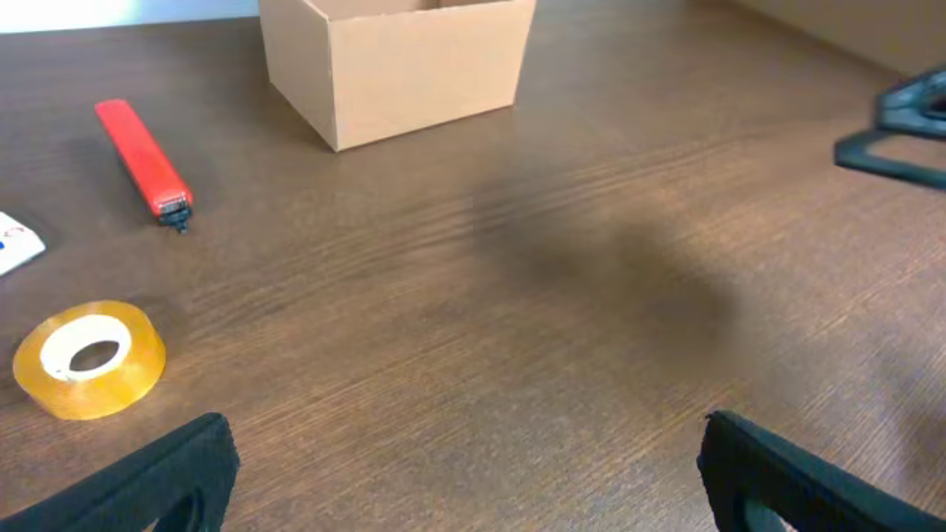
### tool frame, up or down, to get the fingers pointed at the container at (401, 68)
In the gripper's own frame, pointing straight at the container at (401, 68) requires the gripper to move up.

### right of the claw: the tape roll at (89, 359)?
no

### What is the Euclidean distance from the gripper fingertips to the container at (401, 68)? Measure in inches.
Something like 13.1 inches.

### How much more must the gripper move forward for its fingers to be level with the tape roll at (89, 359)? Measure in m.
The tape roll at (89, 359) is 0.120 meters ahead.

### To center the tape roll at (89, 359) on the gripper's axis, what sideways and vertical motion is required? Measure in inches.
Move the gripper 7.5 inches to the left and 2.8 inches down.

